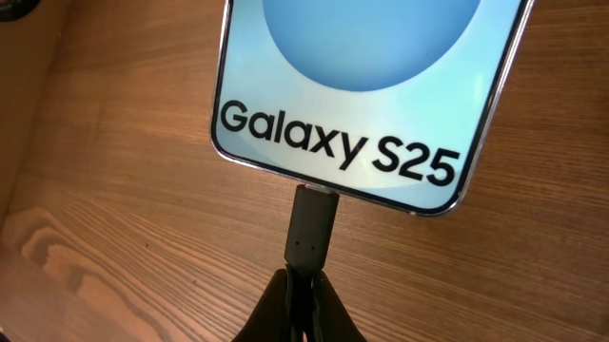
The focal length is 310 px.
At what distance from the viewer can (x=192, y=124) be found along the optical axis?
0.425 meters

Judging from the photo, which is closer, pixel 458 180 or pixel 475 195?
pixel 458 180

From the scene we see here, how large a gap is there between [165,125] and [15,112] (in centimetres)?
46.1

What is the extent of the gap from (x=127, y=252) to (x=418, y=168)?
47.8 cm

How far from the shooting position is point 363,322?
0.893 feet

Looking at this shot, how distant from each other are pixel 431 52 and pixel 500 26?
0.56 inches

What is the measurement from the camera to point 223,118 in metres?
0.086

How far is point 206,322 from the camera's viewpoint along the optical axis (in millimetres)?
354

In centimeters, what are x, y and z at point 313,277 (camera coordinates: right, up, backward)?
(0.3, -2.9, -8.4)

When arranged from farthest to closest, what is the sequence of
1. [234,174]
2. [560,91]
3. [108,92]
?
[108,92] → [234,174] → [560,91]

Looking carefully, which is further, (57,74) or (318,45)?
(57,74)

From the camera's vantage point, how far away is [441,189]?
7.2 cm

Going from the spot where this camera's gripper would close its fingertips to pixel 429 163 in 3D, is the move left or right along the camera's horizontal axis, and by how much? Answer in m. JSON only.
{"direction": "right", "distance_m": 0.030}

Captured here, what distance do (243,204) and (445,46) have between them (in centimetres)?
31.5

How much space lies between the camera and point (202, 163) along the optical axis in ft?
1.317

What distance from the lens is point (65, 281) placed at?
0.505 m

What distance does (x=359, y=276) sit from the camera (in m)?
0.281

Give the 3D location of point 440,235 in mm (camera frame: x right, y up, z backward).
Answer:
(116, -54, -256)

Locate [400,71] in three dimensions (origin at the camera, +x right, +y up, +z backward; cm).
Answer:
(2.3, 2.3, -7.1)

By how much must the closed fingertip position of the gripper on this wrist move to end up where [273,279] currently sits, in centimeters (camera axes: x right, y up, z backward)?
(-0.7, 0.6, 1.2)

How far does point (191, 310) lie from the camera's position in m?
0.367

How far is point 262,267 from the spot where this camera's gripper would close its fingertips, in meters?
0.251

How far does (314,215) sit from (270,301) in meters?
0.026

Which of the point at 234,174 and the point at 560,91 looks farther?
the point at 234,174

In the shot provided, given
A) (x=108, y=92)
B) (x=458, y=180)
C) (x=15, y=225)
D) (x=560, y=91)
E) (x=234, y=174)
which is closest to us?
(x=458, y=180)

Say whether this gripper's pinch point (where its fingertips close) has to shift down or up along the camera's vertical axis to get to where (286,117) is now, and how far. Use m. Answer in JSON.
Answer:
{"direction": "up", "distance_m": 0.049}
